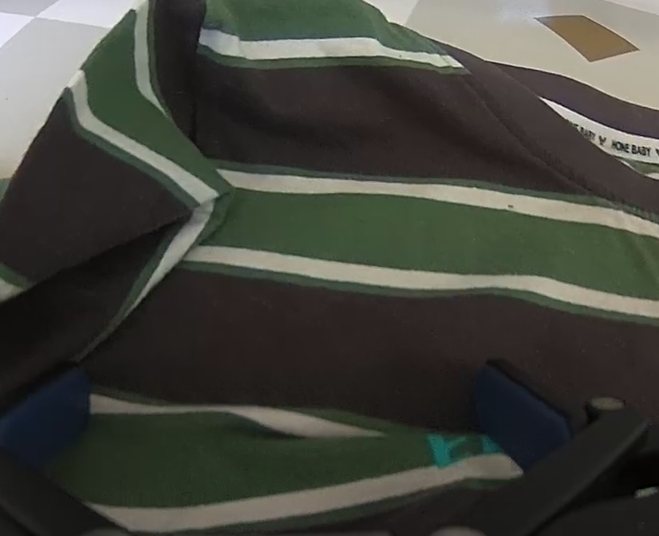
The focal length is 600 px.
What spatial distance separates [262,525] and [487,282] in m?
0.088

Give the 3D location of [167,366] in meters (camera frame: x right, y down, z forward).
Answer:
(-0.041, 0.025, 0.146)

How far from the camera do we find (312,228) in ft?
0.550

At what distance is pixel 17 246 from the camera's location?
0.387ft

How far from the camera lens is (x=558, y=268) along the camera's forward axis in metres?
0.167

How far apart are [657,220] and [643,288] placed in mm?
30

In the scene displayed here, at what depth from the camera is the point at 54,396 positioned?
0.115m

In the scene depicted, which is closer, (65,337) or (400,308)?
(65,337)

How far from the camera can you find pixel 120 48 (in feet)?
0.442

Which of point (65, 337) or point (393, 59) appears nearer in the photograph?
point (65, 337)

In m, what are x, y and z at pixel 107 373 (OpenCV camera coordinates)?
(-0.056, 0.027, 0.143)

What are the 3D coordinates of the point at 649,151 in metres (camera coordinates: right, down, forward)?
(0.123, -0.042, 0.200)

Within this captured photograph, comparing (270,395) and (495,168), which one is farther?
(495,168)

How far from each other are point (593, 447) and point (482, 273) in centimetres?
8.5

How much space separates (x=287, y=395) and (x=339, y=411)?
1.3cm

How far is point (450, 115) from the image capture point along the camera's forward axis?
0.176 meters

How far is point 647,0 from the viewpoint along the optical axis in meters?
0.349

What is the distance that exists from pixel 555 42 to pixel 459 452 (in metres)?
0.205

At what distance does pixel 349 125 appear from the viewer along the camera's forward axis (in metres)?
0.172

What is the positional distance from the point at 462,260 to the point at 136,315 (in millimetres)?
91

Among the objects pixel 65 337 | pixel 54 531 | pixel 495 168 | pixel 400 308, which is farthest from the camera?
pixel 495 168

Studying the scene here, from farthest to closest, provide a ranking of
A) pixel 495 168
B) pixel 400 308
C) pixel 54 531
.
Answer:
pixel 495 168, pixel 400 308, pixel 54 531

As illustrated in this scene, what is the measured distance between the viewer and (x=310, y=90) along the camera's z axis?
0.166 metres
